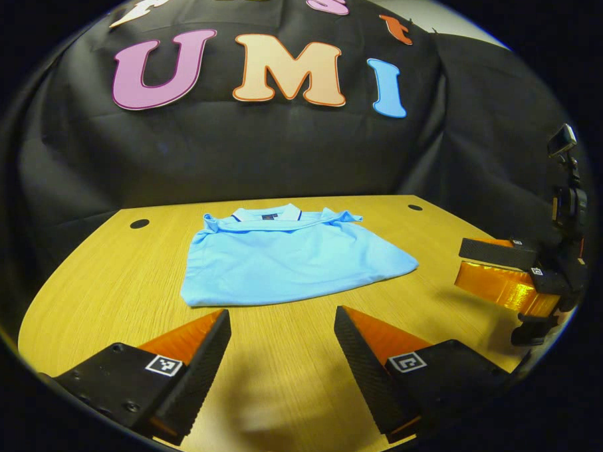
Operator: The collar seen at (266, 215) vs the shirt seen at (290, 264): is the first one nearer the camera?
Robot: no
Operator: Which object has the greater depth, point (440, 326) or point (197, 119)?
Robot: point (197, 119)
Operator: Where along the depth axis is point (141, 163), counting from the camera?
Robot: approx. 449 millimeters
Operator: Depth to point (411, 163), please.
Robot: approx. 721 millimeters
Operator: How far are the shirt seen at (290, 264) and point (197, 119) from each other?
Robot: approx. 485 millimeters
Operator: Out of point (199, 193) and point (188, 312), which is closer in?
Robot: point (188, 312)
Operator: What's the z-distance of point (154, 312) from the camera?
Robot: approx. 194 millimeters
Operator: Give the 3D distance separating point (154, 312) and the collar seen at (266, 215).
Robot: approx. 357 millimeters
